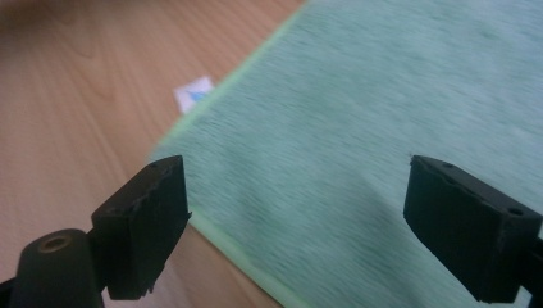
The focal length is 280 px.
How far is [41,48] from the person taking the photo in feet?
0.59

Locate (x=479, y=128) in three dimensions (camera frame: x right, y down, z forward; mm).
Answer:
(101, -12, 132)

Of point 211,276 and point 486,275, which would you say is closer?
point 486,275

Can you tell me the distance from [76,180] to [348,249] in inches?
5.23

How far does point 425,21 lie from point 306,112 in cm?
9.7

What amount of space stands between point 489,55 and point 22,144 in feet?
0.84

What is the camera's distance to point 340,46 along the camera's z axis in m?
0.16

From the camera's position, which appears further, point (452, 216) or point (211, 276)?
point (211, 276)

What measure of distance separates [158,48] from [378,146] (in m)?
0.14

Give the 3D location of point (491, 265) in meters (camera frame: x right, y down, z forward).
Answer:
(0.049, 0.025, 0.062)

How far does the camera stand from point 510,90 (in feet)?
0.46

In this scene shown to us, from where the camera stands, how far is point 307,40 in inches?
6.50

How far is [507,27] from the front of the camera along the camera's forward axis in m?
0.16

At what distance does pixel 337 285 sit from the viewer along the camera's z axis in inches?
4.26

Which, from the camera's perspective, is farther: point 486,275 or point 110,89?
point 110,89

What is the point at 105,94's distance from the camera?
159mm

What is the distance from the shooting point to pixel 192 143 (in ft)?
0.46

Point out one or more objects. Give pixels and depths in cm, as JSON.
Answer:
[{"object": "small white label", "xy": [194, 94], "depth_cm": 15.4}, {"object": "cloth", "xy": [359, 128], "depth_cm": 13.7}]
